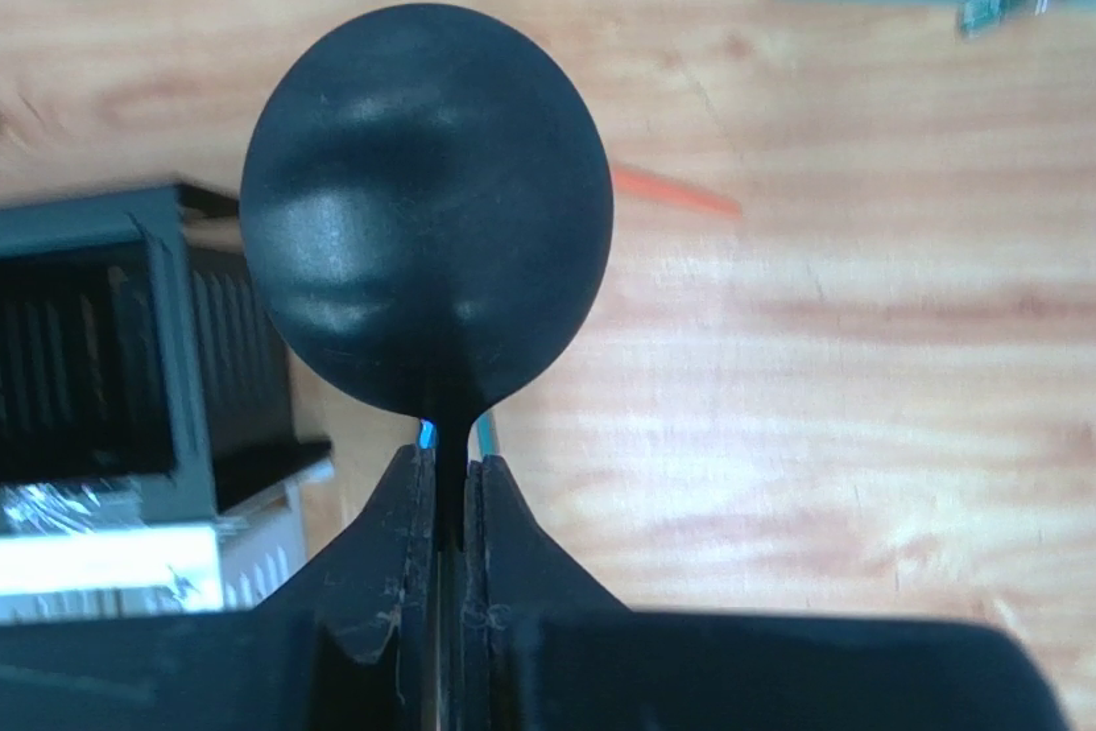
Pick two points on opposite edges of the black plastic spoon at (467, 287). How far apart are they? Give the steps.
True size ≈ 4.9 cm
Edge pixels: (315, 371), (613, 208)
Size in the image = √((613 − 315)² + (371 − 208)²) = 340 px
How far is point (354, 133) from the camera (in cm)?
11.1
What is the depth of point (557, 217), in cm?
11.6
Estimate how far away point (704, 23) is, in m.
0.359
